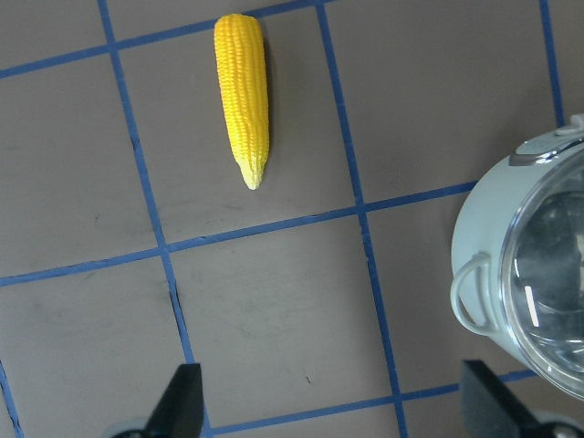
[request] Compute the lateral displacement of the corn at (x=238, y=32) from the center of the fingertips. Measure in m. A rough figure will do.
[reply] Should be 0.07 m to the left.
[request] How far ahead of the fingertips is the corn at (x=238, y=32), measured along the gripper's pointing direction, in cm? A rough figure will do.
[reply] The corn at (x=238, y=32) is 30 cm ahead.
